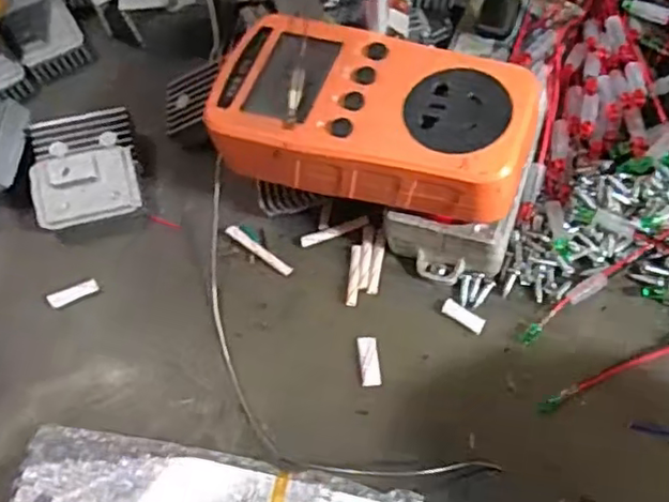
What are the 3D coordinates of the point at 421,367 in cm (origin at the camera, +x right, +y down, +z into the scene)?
(3.8, 5.0, 27.7)

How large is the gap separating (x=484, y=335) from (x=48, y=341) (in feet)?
0.632

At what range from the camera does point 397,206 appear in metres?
0.273

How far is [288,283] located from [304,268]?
0.034 feet

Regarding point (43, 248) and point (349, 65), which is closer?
point (349, 65)

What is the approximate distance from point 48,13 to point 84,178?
0.123 m

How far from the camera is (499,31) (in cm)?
31.8

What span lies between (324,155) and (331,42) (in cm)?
5.4

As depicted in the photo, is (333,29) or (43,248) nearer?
(333,29)

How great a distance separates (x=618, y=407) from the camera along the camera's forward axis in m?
0.257

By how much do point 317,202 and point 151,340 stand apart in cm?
9.8

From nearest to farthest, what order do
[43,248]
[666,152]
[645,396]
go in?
[645,396] → [666,152] → [43,248]

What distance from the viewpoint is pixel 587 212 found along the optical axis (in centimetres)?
29.7

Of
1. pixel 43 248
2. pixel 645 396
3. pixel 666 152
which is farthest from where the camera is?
pixel 43 248

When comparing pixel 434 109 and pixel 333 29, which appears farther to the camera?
pixel 333 29

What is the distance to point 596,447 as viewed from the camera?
251 millimetres

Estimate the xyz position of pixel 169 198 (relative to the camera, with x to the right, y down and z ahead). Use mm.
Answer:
(-79, -24, 342)

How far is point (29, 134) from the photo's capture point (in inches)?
13.77

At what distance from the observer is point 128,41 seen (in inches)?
15.52

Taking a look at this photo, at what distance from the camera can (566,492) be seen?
24.3 cm

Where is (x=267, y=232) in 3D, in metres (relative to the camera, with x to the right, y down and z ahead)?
(-0.030, -0.008, 0.323)

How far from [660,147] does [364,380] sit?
167 mm

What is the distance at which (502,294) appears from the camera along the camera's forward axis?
0.943ft
